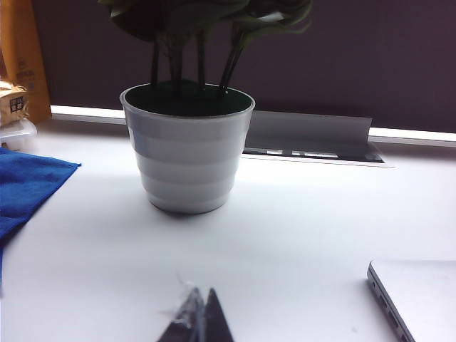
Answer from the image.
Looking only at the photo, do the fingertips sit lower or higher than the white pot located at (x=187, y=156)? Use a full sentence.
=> The fingertips are lower in the photo.
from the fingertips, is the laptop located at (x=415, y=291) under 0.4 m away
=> yep
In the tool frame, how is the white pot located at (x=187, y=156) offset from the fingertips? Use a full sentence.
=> Move the gripper 0.043 m to the left, 0.075 m down and 0.249 m forward.
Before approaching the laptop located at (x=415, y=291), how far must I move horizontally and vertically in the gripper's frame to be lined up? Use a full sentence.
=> The gripper should go 0.167 m to the right and 0.151 m down.
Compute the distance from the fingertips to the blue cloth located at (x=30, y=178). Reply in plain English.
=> Distance from the fingertips to the blue cloth located at (x=30, y=178): 0.436 m.
